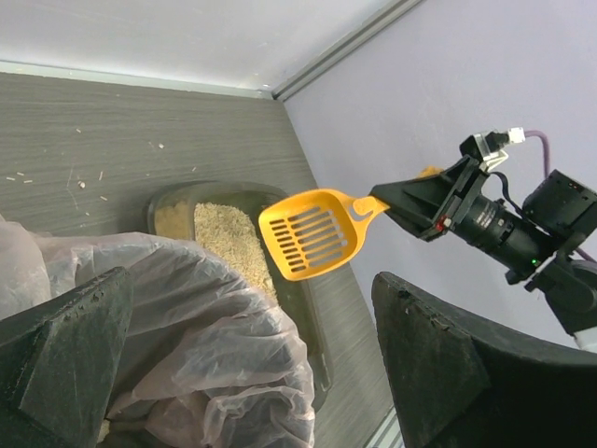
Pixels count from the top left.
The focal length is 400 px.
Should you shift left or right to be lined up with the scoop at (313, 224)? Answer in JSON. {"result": "right"}
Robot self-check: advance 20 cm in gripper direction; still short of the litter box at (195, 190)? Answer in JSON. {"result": true}
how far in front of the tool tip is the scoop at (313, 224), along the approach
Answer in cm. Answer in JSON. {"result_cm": 25}
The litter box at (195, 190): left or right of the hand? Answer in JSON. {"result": "left"}
